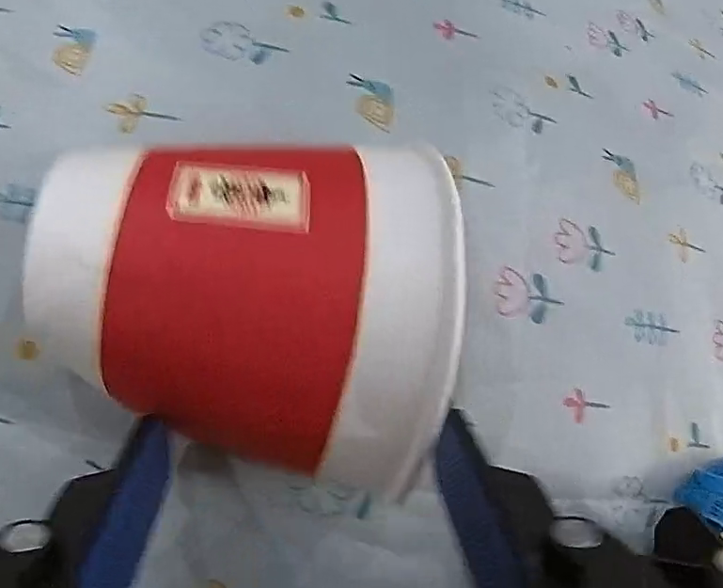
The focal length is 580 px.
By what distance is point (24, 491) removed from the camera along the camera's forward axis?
0.383 ft

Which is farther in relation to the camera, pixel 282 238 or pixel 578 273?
pixel 578 273

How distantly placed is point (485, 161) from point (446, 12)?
0.219ft

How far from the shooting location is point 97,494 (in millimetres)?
82

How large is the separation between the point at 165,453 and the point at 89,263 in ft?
0.135

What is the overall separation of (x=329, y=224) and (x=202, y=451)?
6.9 centimetres

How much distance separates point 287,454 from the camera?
106 mm

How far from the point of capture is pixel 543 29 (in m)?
0.215

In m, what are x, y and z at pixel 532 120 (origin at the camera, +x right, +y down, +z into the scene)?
(0.062, -0.061, 0.195)

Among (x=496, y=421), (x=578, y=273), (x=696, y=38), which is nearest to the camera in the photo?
(x=496, y=421)

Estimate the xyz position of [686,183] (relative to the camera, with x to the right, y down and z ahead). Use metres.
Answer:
(0.136, -0.043, 0.210)

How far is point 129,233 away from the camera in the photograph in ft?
0.315

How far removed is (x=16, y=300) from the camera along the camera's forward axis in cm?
13.0

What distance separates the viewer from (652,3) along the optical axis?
25.2 cm

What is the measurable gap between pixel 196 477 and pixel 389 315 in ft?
0.224

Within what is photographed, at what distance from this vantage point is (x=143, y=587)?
0.118 m

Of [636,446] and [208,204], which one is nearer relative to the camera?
[208,204]

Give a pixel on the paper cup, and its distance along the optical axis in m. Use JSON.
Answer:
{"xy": [241, 308], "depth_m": 0.096}
